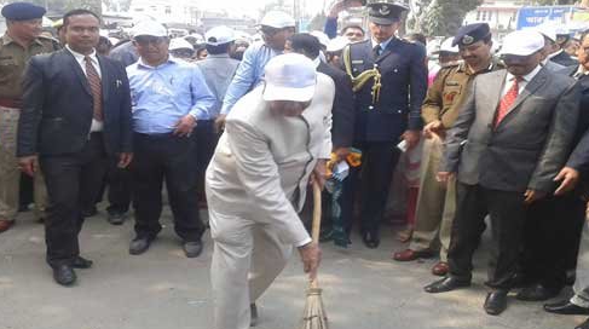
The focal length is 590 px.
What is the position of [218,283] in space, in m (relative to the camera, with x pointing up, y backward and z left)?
(-0.61, -3.05, 0.39)

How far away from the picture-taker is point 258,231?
317cm

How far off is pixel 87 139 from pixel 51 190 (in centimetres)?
43

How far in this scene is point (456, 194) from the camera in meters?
4.29

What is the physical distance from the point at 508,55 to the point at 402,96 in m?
1.43

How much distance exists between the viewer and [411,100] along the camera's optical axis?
486 centimetres

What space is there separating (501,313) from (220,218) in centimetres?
205

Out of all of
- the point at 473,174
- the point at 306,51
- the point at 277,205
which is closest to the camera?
the point at 277,205

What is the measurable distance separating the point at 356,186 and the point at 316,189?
211 cm

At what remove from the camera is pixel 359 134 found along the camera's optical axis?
496 cm

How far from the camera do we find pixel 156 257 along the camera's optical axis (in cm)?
476

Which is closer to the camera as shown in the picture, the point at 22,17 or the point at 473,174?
the point at 473,174

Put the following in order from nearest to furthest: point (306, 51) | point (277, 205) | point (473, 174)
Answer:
point (277, 205) → point (473, 174) → point (306, 51)

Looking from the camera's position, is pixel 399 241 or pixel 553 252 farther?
pixel 399 241

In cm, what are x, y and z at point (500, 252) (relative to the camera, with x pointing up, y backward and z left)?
(-57, -384, -135)

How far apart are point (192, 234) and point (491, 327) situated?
2465mm

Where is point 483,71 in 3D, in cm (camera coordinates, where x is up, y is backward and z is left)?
(68, -438, -140)

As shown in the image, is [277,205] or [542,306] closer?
[277,205]

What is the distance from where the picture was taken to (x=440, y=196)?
190 inches

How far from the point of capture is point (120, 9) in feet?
256

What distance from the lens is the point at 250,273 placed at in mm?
3295

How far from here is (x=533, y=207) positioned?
4.09m

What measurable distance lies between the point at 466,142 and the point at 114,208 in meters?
3.43
